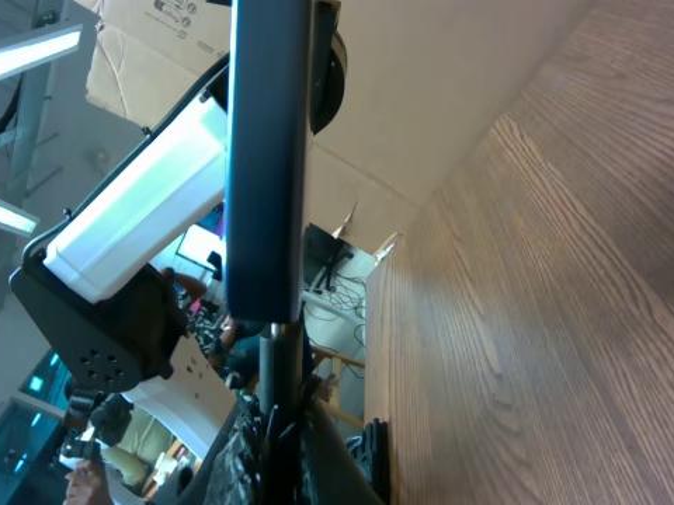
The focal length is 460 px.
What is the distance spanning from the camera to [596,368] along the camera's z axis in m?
0.398

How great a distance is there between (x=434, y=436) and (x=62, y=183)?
4920 millimetres

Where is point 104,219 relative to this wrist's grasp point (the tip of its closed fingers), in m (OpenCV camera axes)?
(-0.147, -0.057, 0.198)

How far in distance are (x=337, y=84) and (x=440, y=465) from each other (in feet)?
1.405

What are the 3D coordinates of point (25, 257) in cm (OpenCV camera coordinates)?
(-22.4, 0.4, 30.6)

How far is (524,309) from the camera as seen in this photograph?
0.510m

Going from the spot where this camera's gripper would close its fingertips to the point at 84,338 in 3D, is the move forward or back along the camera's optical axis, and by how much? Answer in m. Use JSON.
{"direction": "forward", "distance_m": 0.229}

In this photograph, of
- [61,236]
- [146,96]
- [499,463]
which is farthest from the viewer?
[146,96]

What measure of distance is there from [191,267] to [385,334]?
2628 mm

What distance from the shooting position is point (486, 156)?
776mm

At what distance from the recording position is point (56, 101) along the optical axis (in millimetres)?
3943

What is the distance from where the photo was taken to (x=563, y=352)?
0.436 metres

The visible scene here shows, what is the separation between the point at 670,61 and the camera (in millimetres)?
504

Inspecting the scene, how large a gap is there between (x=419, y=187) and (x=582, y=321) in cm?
49.0

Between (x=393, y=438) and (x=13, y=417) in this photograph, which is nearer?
(x=393, y=438)

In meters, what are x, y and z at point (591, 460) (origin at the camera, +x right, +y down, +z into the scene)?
(0.191, 0.158, 0.362)

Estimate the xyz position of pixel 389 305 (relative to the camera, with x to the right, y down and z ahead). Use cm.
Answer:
(9.2, 9.4, 83.0)

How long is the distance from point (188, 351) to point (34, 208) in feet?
17.013

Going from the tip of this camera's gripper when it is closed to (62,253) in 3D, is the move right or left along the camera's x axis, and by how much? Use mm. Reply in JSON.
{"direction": "left", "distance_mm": 185}

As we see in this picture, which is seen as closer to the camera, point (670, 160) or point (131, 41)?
point (670, 160)

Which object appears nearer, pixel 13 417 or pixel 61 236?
pixel 61 236

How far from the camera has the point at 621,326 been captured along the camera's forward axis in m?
0.399

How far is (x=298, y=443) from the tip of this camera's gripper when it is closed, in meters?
0.020

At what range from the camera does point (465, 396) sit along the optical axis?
1.728 feet

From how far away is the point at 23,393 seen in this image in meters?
4.755

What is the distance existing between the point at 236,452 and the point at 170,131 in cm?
24.1

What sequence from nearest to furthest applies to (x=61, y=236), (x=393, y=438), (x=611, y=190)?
1. (x=61, y=236)
2. (x=611, y=190)
3. (x=393, y=438)
